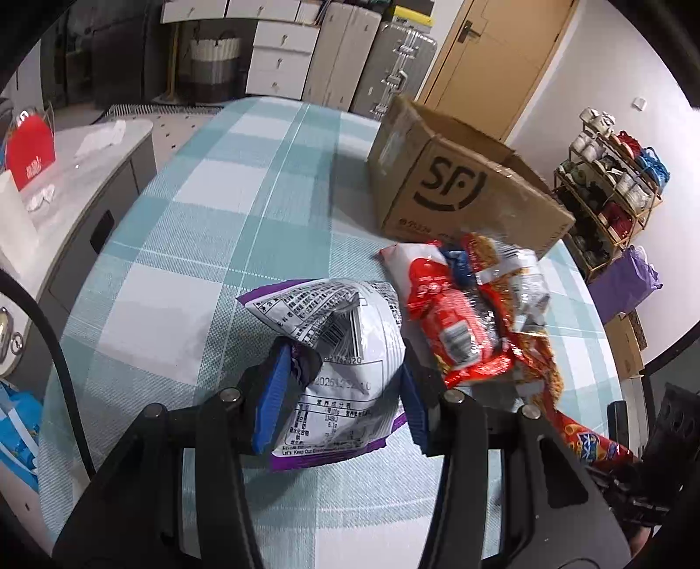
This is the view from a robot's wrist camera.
Seen from the camera, the white-red bag at [438, 307] lies further off than the purple bag at [337, 346] by about 7 cm.
The surface at [511, 398] has a depth from the camera of 18 cm.
The distance between the lens and the noodle bag at [512, 280] is 17 cm.
Comparing the box at [455, 184] and the surface at [380, 65], the more distant object is the surface at [380, 65].
Between the checked table at [184, 228] and the surface at [208, 383], the one that lies farther from the camera is the checked table at [184, 228].
The noodle bag at [512, 280] lies at a distance from the white-red bag at [438, 307] of about 6 cm.
